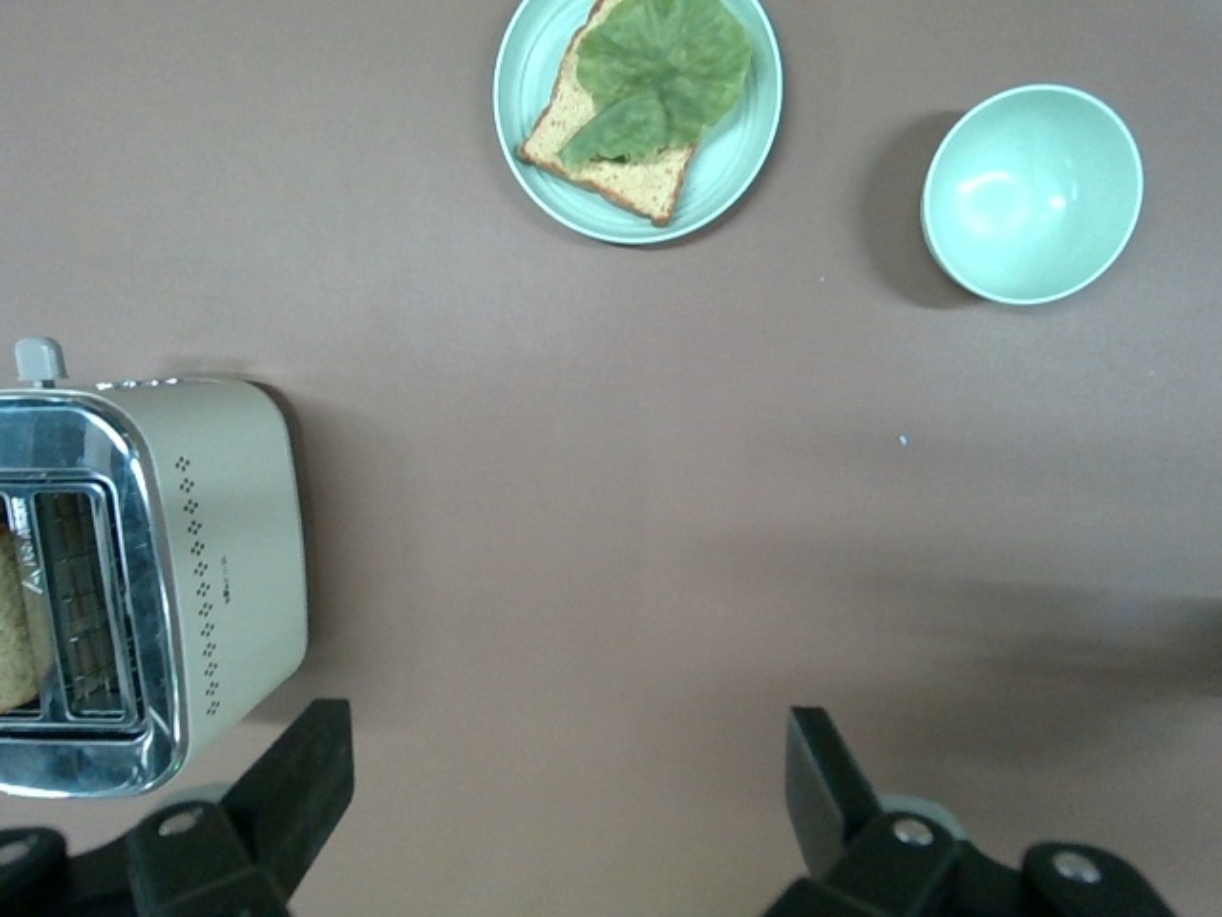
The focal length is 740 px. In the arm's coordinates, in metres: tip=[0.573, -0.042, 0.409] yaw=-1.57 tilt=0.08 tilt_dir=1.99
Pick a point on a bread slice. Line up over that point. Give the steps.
Bread slice: at (646, 186)
Spot straight below the gripper: (643, 481)
Offset right in the picture ≈ 0.007 m
Offset up in the picture ≈ 0.215 m
Picture right, in the arm's axes = (cos(yaw), sin(yaw)) = (cos(-1.57), sin(-1.57)) = (0.001, -1.000)
Picture up, in the arm's axes = (-sin(yaw), cos(yaw)) = (1.000, 0.001)
Move = offset right · picture right + offset up · picture up = 0.007 · (0.001, -1.000) + 0.215 · (1.000, 0.001) = (0.215, -0.007) m
Target = tip + move = (0.573, -0.042) + (0.215, -0.007) = (0.788, -0.049) m
Length of the move = √(0.215² + (-0.007)²) = 0.215 m
Lined up to begin with (within 0.02 m)? 0.215 ≥ 0.02, so no
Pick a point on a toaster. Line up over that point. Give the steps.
Toaster: at (155, 558)
Spot straight below the gripper: (643, 481)
Offset right in the picture ≈ -0.278 m
Offset up in the picture ≈ -0.018 m
Picture right, in the arm's axes = (cos(yaw), sin(yaw)) = (cos(-1.57), sin(-1.57)) = (0.001, -1.000)
Picture up, in the arm's axes = (-sin(yaw), cos(yaw)) = (1.000, 0.001)
Move = offset right · picture right + offset up · picture up = -0.278 · (0.001, -1.000) + (-0.018) · (1.000, 0.001) = (-0.018, 0.278) m
Target = tip + move = (0.573, -0.042) + (-0.018, 0.278) = (0.555, 0.236) m
Length of the move = √((-0.018)² + 0.278²) = 0.279 m
Lined up to begin with (within 0.02 m)? 0.279 ≥ 0.02, so no
